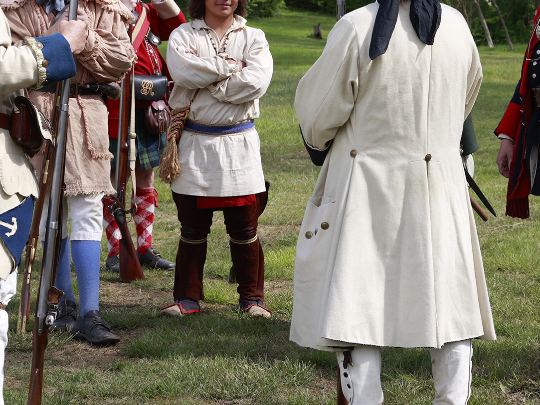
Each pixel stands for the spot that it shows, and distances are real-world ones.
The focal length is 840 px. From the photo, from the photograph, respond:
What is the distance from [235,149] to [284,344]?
1274 millimetres

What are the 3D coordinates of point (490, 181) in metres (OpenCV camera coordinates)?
(2.46, -0.24, 9.32)

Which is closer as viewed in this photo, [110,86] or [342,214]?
[342,214]

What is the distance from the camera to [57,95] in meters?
4.30

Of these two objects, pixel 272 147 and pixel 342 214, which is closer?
pixel 342 214

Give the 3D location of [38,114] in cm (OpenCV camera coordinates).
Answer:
(-96, -36, 348)

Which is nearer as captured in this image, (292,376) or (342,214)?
(342,214)

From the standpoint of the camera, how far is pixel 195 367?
4.61 m

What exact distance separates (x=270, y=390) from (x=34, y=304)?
82.3 inches

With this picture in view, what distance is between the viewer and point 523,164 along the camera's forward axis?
4545mm

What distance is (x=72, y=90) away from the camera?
4968mm

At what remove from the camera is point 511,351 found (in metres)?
4.67

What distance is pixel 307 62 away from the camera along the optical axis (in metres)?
23.6

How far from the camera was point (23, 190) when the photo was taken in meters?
3.45

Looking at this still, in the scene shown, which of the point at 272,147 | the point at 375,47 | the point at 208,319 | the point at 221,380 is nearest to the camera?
the point at 375,47

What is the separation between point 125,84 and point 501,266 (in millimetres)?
3099

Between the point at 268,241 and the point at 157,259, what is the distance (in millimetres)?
1093

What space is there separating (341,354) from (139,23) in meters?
3.60

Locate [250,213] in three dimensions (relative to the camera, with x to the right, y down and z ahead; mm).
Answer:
(-130, 68, 5493)

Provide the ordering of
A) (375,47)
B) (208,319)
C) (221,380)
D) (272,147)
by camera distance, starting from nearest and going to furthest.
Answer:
(375,47) → (221,380) → (208,319) → (272,147)

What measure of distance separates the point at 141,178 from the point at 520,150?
3.19 meters

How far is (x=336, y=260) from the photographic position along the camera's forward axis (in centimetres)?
339

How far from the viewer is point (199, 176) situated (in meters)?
5.33
